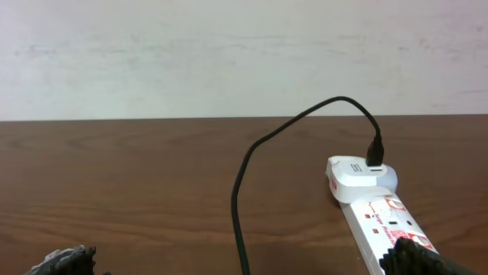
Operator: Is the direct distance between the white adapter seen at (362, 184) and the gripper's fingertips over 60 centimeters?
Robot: no
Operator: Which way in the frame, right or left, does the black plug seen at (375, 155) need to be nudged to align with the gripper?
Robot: left
